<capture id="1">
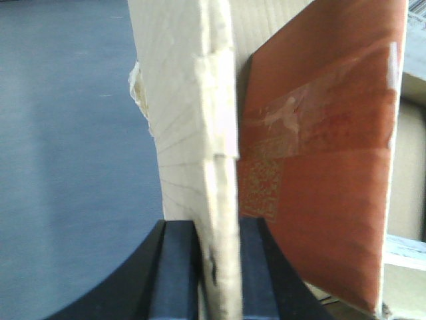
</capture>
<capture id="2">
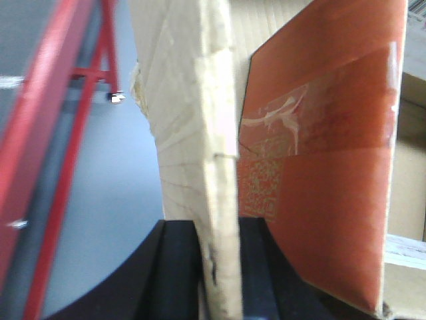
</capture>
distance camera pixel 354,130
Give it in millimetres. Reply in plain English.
Measured from the camera, pixel 354,130 is 155mm away.
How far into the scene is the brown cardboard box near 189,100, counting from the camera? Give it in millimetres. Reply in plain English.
The camera depth at the brown cardboard box near 189,100 is 94mm.
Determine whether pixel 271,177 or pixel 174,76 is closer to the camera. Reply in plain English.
The nearer to the camera, of pixel 271,177 and pixel 174,76, is pixel 174,76.
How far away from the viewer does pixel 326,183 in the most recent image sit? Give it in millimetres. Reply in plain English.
The camera's distance to pixel 326,183 in the most recent image comes out to 168mm.
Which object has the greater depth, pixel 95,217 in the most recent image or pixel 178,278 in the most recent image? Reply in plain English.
Ranking pixel 95,217 in the most recent image and pixel 178,278 in the most recent image by depth, the farther comes out as pixel 95,217 in the most recent image.
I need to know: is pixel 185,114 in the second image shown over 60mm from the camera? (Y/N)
Y.
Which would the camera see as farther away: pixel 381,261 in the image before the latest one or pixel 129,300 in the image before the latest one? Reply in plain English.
Of pixel 381,261 in the image before the latest one and pixel 129,300 in the image before the latest one, the one with the larger depth is pixel 381,261 in the image before the latest one.
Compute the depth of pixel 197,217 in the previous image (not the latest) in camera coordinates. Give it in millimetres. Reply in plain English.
In camera coordinates, pixel 197,217 in the previous image (not the latest) has a depth of 95mm.
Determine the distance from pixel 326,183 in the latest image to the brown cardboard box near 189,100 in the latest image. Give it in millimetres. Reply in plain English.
The distance from pixel 326,183 in the latest image to the brown cardboard box near 189,100 in the latest image is 104mm.
